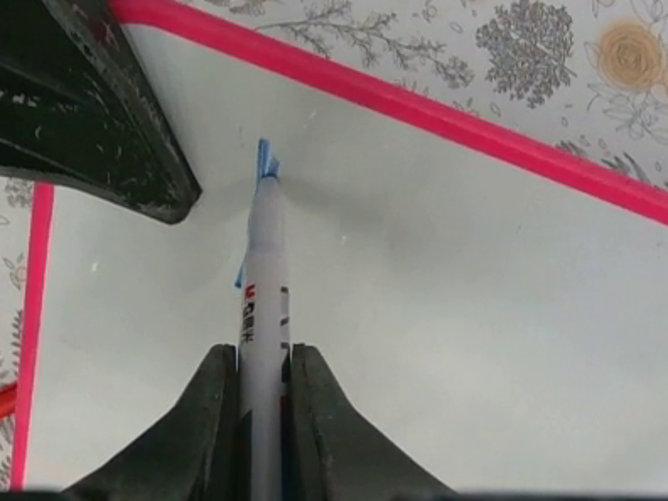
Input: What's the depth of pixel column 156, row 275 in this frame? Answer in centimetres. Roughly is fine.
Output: 20 cm
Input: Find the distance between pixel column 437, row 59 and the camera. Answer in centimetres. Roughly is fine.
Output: 42 cm
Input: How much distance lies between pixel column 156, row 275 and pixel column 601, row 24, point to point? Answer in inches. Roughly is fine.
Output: 13 in
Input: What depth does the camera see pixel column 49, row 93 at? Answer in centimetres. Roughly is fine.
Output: 15 cm
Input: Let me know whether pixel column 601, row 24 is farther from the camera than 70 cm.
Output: nope
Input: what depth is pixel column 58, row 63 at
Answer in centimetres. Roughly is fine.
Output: 15 cm
